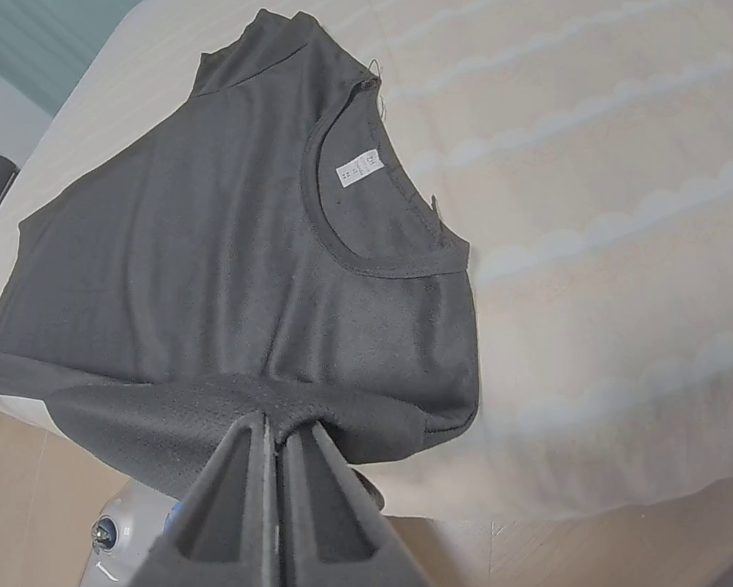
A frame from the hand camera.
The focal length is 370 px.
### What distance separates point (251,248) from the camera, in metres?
Roughly 0.256 m

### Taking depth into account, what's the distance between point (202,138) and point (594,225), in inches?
Roughly 14.0 in

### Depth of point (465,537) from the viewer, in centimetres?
Roughly 52.2 cm

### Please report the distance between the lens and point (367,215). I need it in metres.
Roughly 0.229 m

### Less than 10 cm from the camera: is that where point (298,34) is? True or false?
False

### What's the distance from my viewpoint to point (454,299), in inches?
Roughly 7.8 in

